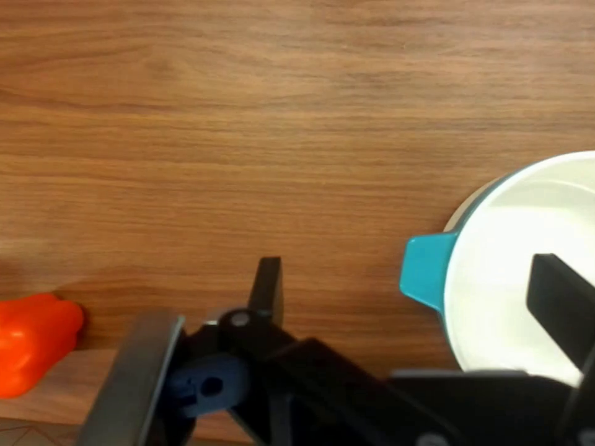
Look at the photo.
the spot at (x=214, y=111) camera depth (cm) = 28.1
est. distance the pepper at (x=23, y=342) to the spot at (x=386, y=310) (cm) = 19.7
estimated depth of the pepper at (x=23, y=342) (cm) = 24.6
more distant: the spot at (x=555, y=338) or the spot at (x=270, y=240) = spot at (x=270, y=240)
